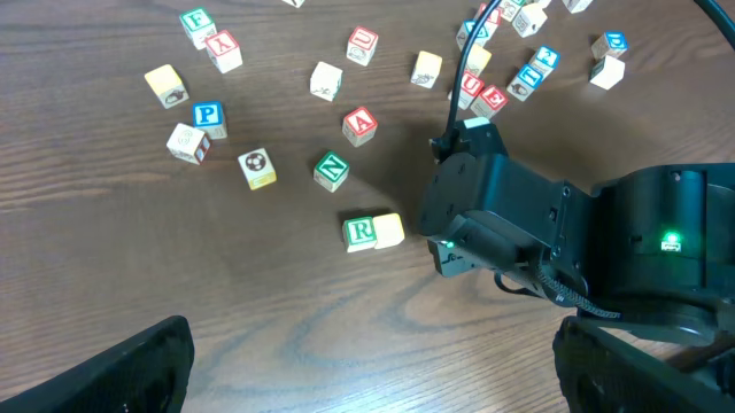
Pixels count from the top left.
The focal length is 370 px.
(1) When handing tools across in bottom-to-top image order, which of the pale yellow-faced cube near <386, 223> or the blue-numbered wooden cube near <208, 113> passes over first?
Solution: the pale yellow-faced cube
(2) If you flipped this picture across its horizontal axis, on which side of the blue-numbered wooden cube near <208, 113> would the pale yellow-faced cube near <386, 223> be: left or right?
Solution: right
(3) Copying the photo's arrangement of the pale yellow-faced cube near <386, 223> and the blue-numbered wooden cube near <208, 113> onto a shelf, which side would the pale yellow-faced cube near <386, 223> occupy, right or left?
Solution: right
(4) In a Cartesian frame with y pointing up over the image, would subtracting the y of the pale yellow-faced cube near <386, 223> from the y of the blue-numbered wooden cube near <208, 113> give a positive or negative number?
Solution: positive
